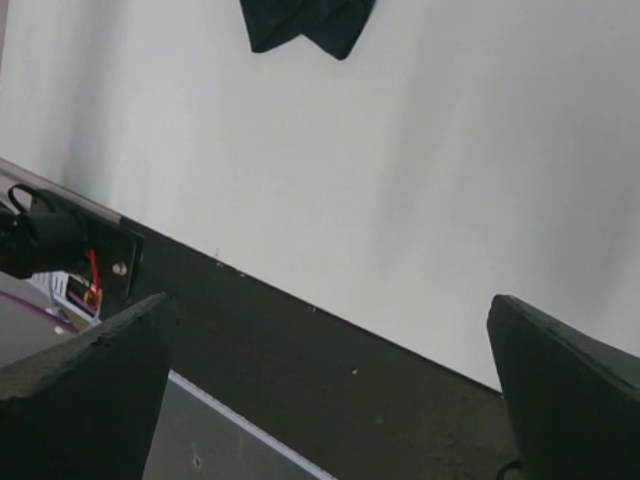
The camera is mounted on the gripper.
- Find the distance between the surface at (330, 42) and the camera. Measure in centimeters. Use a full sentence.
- From where the picture was taken, the surface at (330, 42) is about 40.3 cm away.
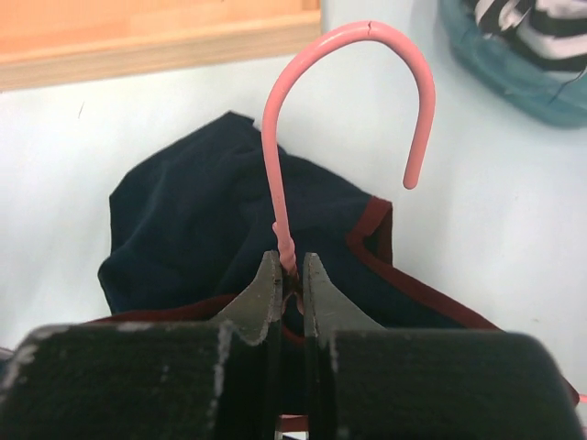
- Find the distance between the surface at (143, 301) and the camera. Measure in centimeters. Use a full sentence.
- From where the picture was taken, the surface at (143, 301) is about 36.0 cm away.
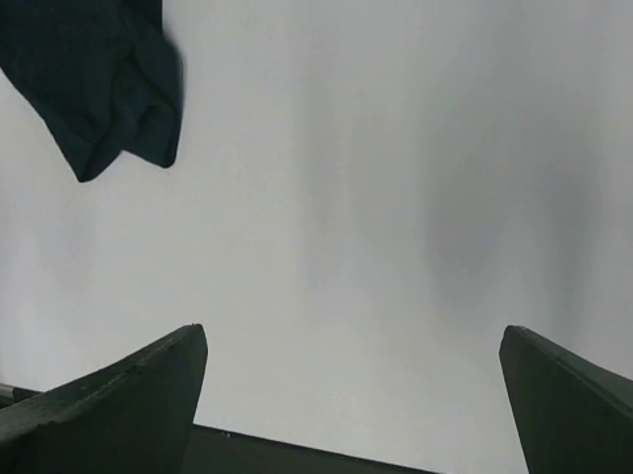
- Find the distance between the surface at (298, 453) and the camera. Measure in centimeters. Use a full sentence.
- From where the picture was taken, the surface at (298, 453) is about 33.2 cm away.
